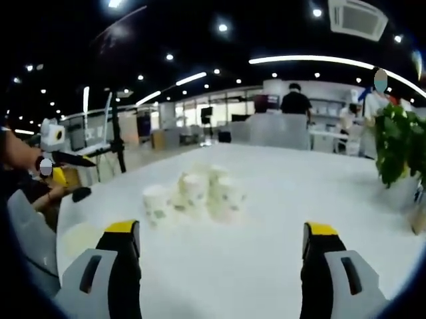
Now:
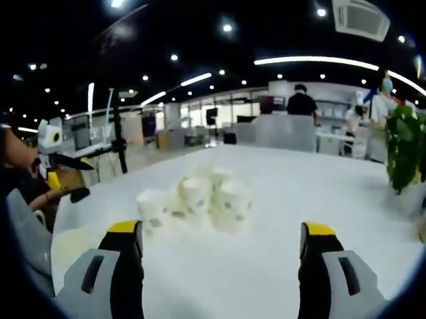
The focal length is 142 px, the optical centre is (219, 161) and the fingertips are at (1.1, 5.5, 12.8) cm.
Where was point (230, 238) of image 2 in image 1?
[228, 229]
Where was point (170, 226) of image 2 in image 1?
[172, 218]
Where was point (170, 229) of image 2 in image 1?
[172, 221]
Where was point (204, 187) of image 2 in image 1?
[202, 181]
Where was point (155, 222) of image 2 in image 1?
[159, 214]
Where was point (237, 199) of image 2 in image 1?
[234, 192]
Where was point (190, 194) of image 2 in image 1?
[189, 188]
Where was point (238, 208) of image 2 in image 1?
[234, 200]
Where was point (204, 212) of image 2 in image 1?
[203, 205]
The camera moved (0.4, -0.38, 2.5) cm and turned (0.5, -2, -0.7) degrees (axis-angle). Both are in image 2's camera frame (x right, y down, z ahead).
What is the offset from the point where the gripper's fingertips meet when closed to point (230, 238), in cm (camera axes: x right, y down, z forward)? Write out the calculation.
Match in image 1: (228, 229)
Lens distortion: too large to triangulate
Depth by eye ≈ 21.5 cm
Right of the camera ≈ 1.9 cm
Down from the camera ≈ 13.2 cm
From the fingertips = (right, down, depth) − fingertips = (1.9, 13.2, 21.5) − (1.1, 5.5, 12.8) = (0.8, 7.7, 8.7) cm
Is that point where the fingertips would close? no
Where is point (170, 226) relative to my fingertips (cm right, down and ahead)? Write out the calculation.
Match in image 1: (172, 218)
Lens distortion: too large to triangulate
Depth by eye ≈ 21.2 cm
Right of the camera ≈ -8.4 cm
Down from the camera ≈ 11.1 cm
From the fingertips = (right, down, depth) − fingertips = (-8.4, 11.1, 21.2) − (1.1, 5.5, 12.8) = (-9.5, 5.6, 8.4) cm
Is that point where the fingertips would close? no
